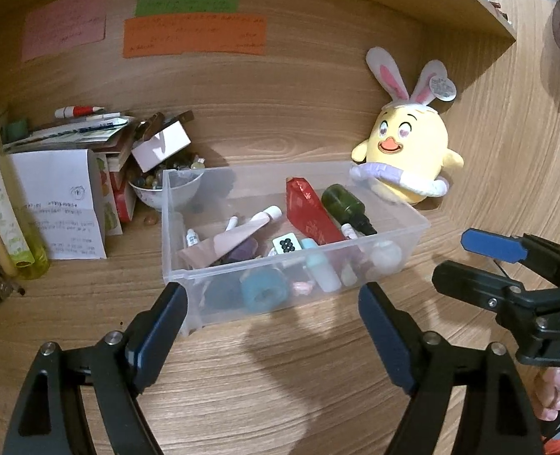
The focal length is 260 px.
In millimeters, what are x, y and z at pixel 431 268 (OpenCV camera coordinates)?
(201, 55, 298)

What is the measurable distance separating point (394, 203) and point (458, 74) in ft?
0.996

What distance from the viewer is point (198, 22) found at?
259mm

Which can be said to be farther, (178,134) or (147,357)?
(178,134)

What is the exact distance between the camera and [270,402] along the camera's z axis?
160 millimetres

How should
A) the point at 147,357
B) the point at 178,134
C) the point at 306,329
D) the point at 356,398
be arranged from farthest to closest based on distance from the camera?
the point at 178,134 > the point at 306,329 > the point at 356,398 > the point at 147,357

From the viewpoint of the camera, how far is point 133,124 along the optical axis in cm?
27.8

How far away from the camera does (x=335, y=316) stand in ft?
0.763

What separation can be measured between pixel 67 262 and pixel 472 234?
1.363ft

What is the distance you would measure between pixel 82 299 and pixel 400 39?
63.1 centimetres

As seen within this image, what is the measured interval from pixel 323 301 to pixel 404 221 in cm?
13.4

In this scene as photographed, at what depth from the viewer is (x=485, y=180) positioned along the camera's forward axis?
1.070 feet

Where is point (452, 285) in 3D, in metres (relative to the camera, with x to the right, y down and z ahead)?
(0.092, 0.031, 0.112)

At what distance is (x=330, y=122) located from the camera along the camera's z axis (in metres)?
0.425

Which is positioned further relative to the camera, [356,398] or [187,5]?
[187,5]

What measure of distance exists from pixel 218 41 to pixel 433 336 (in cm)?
39.3

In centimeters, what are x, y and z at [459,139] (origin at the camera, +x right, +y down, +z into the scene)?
(32.2, -15.3, 35.9)

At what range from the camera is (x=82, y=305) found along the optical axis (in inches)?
7.62

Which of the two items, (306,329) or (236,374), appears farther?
(306,329)

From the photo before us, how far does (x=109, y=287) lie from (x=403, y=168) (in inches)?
16.43

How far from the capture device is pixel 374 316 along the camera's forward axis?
96mm

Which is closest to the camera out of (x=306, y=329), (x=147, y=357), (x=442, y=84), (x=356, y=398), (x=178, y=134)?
(x=147, y=357)

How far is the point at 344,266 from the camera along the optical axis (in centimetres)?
22.2
